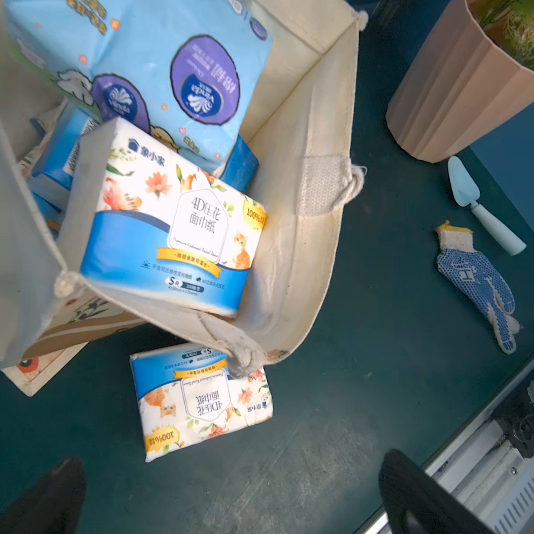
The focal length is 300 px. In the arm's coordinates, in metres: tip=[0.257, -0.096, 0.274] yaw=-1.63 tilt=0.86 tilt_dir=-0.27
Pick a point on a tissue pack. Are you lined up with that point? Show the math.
Tissue pack: pixel (171, 228)
Where the gripper would land, going straight down: (181, 419)
Gap right in the image ~ -0.022 m
Gap up in the image ~ 0.100 m
Image right, in the arm's axes = (cos(yaw), sin(yaw)) = (cos(-1.63), sin(-1.63)) = (-0.059, -0.998)
Image up, in the arm's axes = (-sin(yaw), cos(yaw)) = (0.998, -0.059)
Move = gap right * image right + gap up * image up = -0.022 * (-0.059, -0.998) + 0.100 * (0.998, -0.059) = (0.101, 0.016) m
Goal = tip + move = (0.257, -0.096) + (0.101, 0.016) = (0.358, -0.080) m
Distance to move = sqrt(0.101**2 + 0.016**2) = 0.102 m
Lined up (within 0.02 m)? 0.102 >= 0.02, so no
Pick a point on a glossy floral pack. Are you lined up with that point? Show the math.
Glossy floral pack: pixel (195, 405)
Where the gripper would land, going straight down: (181, 419)
Gap right in the image ~ 0.012 m
Gap up in the image ~ 0.011 m
Image right, in the arm's axes = (cos(yaw), sin(yaw)) = (cos(-1.63), sin(-1.63)) = (-0.059, -0.998)
Image up, in the arm's axes = (-sin(yaw), cos(yaw)) = (0.998, -0.059)
Move = gap right * image right + gap up * image up = 0.012 * (-0.059, -0.998) + 0.011 * (0.998, -0.059) = (0.010, -0.013) m
Goal = tip + move = (0.257, -0.096) + (0.010, -0.013) = (0.267, -0.109) m
Distance to move = sqrt(0.010**2 + (-0.013)**2) = 0.016 m
Lined up (within 0.02 m)? 0.016 < 0.02, so yes
